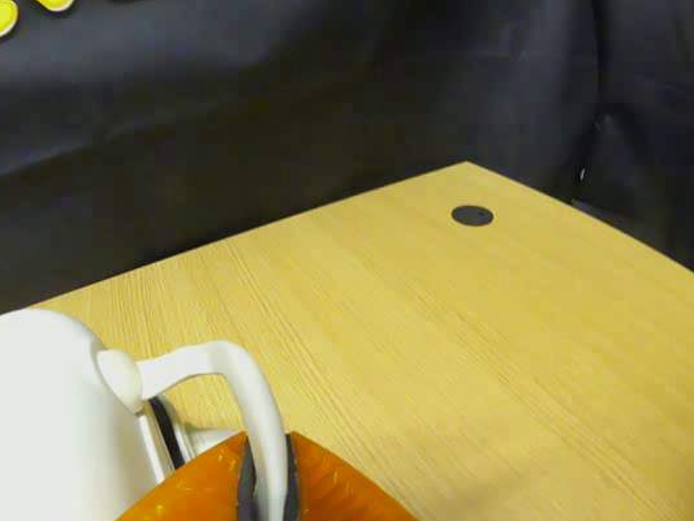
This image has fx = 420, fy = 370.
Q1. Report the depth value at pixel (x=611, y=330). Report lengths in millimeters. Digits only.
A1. 354

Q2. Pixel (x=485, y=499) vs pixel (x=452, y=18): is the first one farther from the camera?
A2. no

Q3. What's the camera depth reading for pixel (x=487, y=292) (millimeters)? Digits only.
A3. 412

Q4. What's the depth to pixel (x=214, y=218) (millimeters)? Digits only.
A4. 467

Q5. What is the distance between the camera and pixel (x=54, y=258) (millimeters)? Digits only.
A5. 376

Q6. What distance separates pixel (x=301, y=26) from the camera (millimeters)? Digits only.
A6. 395

